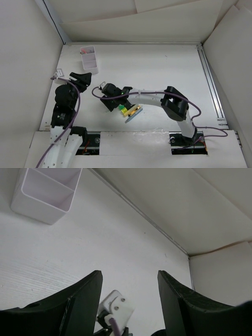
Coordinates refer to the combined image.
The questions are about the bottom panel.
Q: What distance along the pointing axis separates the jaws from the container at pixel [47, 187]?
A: The container at pixel [47, 187] is 9.9 inches ahead.
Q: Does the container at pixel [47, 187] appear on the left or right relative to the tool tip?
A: Left!
